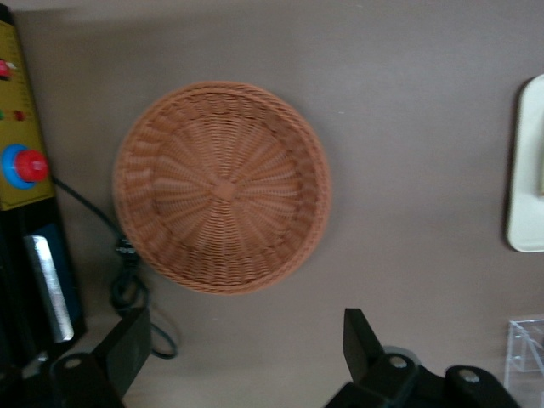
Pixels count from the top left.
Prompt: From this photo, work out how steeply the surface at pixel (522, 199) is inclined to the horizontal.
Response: roughly 1°

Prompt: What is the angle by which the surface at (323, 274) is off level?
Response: roughly 0°

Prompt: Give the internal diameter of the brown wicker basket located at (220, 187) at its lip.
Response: roughly 27.4 cm

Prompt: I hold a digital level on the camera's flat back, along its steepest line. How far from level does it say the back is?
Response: roughly 12°

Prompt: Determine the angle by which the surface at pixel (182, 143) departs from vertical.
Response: roughly 87°

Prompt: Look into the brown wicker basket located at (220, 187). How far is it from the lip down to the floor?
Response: roughly 4.2 cm

